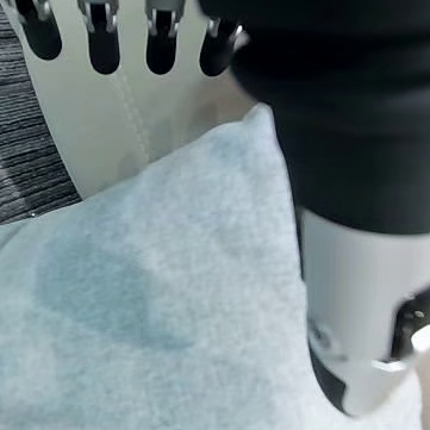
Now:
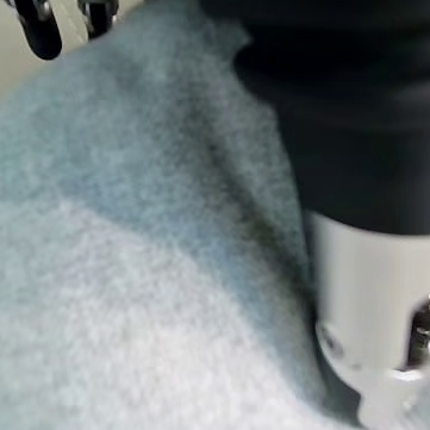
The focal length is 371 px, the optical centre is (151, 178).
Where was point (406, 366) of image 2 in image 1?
on the gripper
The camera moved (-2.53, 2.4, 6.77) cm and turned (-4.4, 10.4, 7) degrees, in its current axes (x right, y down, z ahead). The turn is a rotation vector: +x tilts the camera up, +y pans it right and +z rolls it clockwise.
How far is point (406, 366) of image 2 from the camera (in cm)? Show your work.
Same point in image 1: it moves with the camera, so can't triangulate
Depth ≈ 7.3 cm
